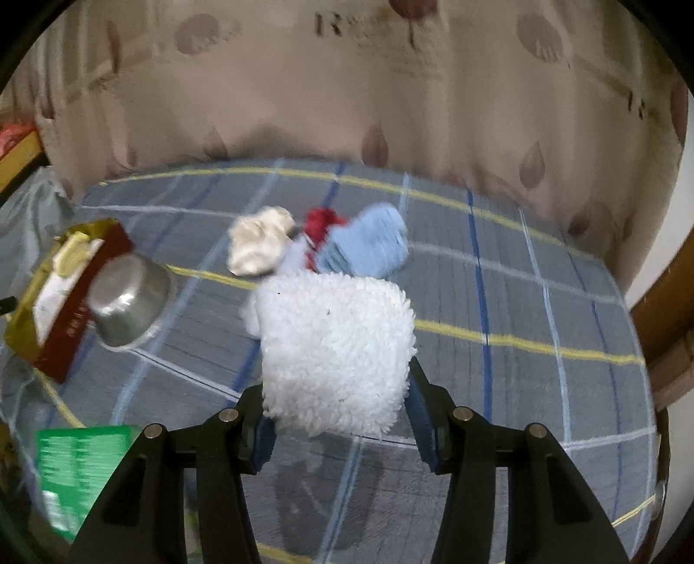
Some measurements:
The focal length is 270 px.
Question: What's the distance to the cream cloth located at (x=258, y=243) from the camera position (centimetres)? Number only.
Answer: 26.5

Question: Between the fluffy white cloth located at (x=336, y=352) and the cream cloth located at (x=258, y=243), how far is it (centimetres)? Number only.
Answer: 20.9

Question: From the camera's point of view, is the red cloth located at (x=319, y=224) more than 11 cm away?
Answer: yes

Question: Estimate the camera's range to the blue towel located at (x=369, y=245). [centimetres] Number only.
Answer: 23.0

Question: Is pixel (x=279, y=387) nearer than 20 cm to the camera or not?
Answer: yes

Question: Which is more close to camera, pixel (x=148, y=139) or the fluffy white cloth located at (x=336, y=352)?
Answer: fluffy white cloth located at (x=336, y=352)

